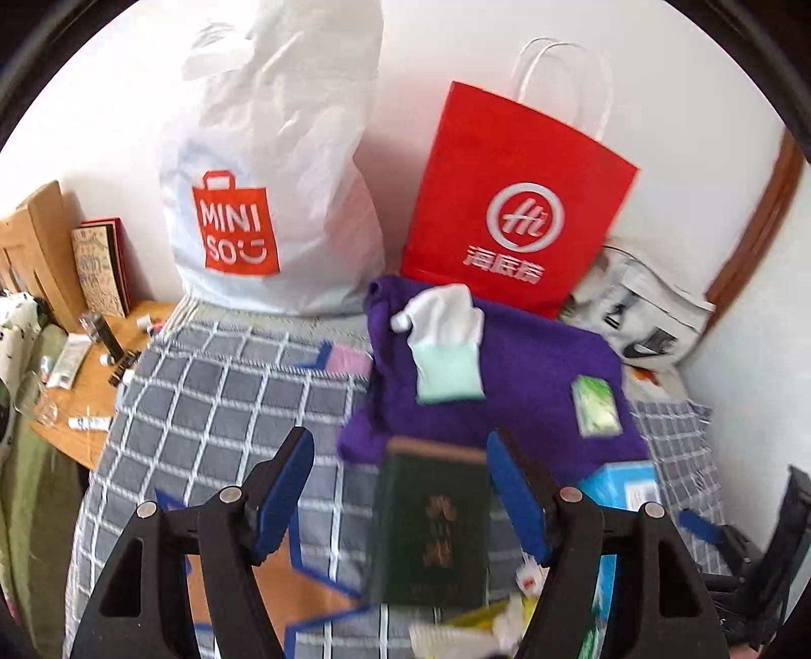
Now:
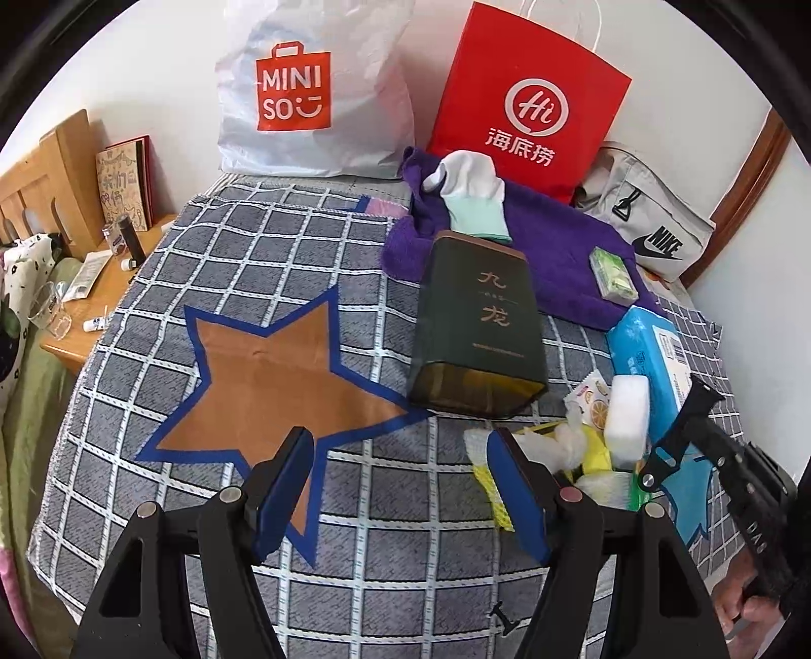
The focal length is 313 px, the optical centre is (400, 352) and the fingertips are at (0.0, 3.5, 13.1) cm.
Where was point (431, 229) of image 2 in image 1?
[395, 392]
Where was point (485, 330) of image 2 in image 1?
[425, 572]
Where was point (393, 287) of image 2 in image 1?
[350, 477]
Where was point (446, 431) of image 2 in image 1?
[396, 617]
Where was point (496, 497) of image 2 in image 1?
out of view
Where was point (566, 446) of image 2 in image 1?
[500, 639]
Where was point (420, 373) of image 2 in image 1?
[369, 584]
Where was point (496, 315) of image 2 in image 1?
[440, 554]
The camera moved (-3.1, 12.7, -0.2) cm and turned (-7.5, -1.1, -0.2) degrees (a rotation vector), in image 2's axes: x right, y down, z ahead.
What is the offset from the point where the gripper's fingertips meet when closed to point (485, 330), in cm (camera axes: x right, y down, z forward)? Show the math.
In image 1: (425, 572)
Lens distortion: too large to triangulate
Depth ≈ 17.7 cm
Right of the camera = (x - centre x) * depth / focal length = (485 - 400) * 17.7 / 313 = 4.8 cm
Down from the camera = (y - centre y) * depth / focal length = (330 - 352) * 17.7 / 313 = -1.2 cm
Offset = (right, down, depth) - fingertips = (4.8, -1.2, 17.7) - (0.0, 3.5, 13.1) = (4.8, -4.7, 4.6) cm
Between the fingers? no
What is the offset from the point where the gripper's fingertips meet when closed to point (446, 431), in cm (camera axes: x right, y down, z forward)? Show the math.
In image 1: (396, 617)
Lens distortion: too large to triangulate
Depth ≈ 20.6 cm
Right of the camera = (x - centre x) * depth / focal length = (446 - 400) * 20.6 / 313 = 3.0 cm
Down from the camera = (y - centre y) * depth / focal length = (431 - 352) * 20.6 / 313 = 5.2 cm
Offset = (right, down, depth) - fingertips = (3.0, 5.2, 20.6) - (0.0, 3.5, 13.1) = (3.0, 1.7, 7.5) cm
Between the fingers? no
